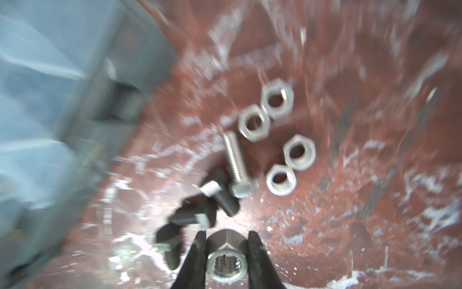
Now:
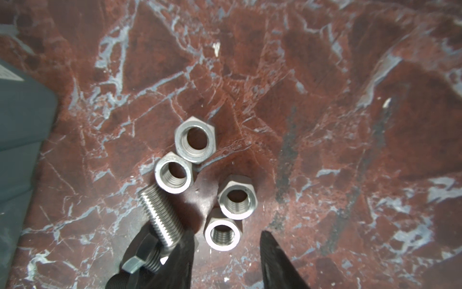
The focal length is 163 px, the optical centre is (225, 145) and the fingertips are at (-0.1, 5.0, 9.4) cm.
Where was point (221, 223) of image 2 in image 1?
[282, 171]
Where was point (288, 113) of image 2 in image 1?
[350, 92]
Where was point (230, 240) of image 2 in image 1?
[286, 188]
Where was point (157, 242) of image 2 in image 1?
[227, 178]
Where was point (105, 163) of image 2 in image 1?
[195, 112]
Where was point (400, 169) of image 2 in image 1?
[436, 151]
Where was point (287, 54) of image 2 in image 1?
[356, 47]
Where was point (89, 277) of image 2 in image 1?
[155, 207]
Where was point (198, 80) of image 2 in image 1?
[284, 58]
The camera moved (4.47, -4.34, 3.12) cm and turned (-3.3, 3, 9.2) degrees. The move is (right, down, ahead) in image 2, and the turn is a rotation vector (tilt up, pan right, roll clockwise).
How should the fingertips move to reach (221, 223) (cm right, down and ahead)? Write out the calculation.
Match in image 1: (282, 171)
Lens distortion: small
Without the rotation = (282, 171) rotated by (3.3, -3, -9.2) degrees = (275, 153)
Disparity in y = 153 - 223 = -70 px
Pixels from centre = 153 - 145 = 8 px
Depth = (focal length * move down - pixels from centre * move ahead) / disparity = (163 * (-4.34) - 8 * 3.12) / (-70) = (-707.42 - 24.96) / (-70) = -732.38 / (-70) = 10.5 cm
Right of the camera ~ -0.2 cm
Down from the camera ~ 4.7 cm
Offset = (right, down, depth) - fingertips = (-0.2, 4.7, 10.5) - (-0.1, 5.0, 9.4) = (-0.1, -0.3, 1.1) cm
Between the fingers? maybe
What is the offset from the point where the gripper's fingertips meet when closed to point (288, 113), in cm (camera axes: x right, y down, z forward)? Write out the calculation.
Match in image 1: (350, 92)
Lens distortion: small
Without the rotation = (350, 92) rotated by (3.3, -3, -9.2) degrees = (329, 65)
Disparity in y = 65 - 113 = -48 px
Pixels from centre = 65 - 145 = -80 px
Depth = (focal length * move down - pixels from centre * move ahead) / disparity = (163 * (-4.34) - (-80) * 3.12) / (-48) = (-707.42 - (-249.6)) / (-48) = -457.82 / (-48) = 9.5 cm
Right of the camera = (x - centre x) * depth / focal length = (288 - 225) * 9.5 / 163 = 3.7 cm
Down from the camera = (y - centre y) * depth / focal length = (113 - 145) * 9.5 / 163 = -1.9 cm
Offset = (right, down, depth) - fingertips = (3.7, -1.9, 9.5) - (-0.1, 5.0, 9.4) = (3.8, -6.9, 0.1) cm
Between the fingers? no
